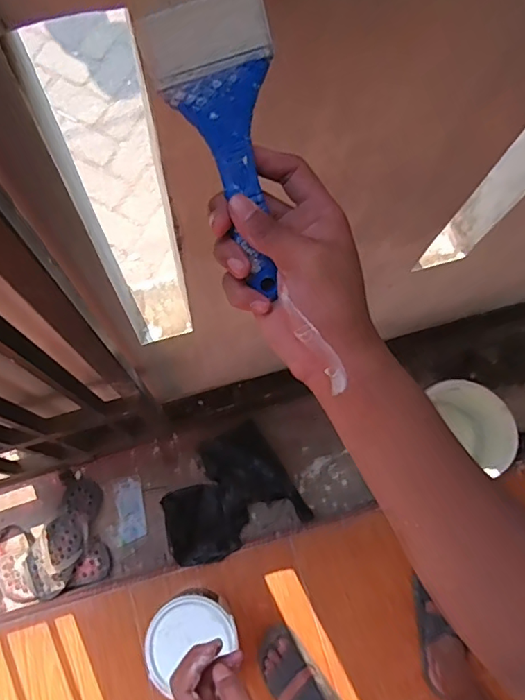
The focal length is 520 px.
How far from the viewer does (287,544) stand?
49.12 inches

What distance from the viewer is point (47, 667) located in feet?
3.695

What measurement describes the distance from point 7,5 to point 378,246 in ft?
1.824

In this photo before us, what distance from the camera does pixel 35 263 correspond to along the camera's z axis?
1.314ft

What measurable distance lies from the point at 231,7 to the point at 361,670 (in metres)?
1.326

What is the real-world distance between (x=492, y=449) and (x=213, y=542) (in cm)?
67.3

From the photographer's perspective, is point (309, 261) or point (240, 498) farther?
point (240, 498)

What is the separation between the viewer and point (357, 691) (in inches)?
46.73

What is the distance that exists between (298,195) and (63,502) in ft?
3.806

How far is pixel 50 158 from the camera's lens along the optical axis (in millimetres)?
396

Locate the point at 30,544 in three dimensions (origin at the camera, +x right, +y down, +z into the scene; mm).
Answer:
(-572, 480, 1228)

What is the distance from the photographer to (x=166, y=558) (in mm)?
1239

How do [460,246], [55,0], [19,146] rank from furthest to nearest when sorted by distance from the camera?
[460,246], [19,146], [55,0]

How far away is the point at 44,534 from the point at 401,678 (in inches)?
35.03

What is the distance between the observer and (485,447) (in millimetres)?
1238

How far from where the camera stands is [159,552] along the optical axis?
124.6 centimetres

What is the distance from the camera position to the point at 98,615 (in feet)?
3.844

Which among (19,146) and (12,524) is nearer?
(19,146)

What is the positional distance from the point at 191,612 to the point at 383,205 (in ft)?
2.735

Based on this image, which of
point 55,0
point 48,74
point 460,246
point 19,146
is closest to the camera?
point 55,0

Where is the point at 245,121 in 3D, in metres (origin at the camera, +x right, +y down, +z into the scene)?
(-0.011, -0.135, 0.311)

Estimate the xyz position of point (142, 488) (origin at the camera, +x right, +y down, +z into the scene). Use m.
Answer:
(-0.306, 0.352, 1.291)

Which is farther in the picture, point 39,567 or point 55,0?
point 39,567
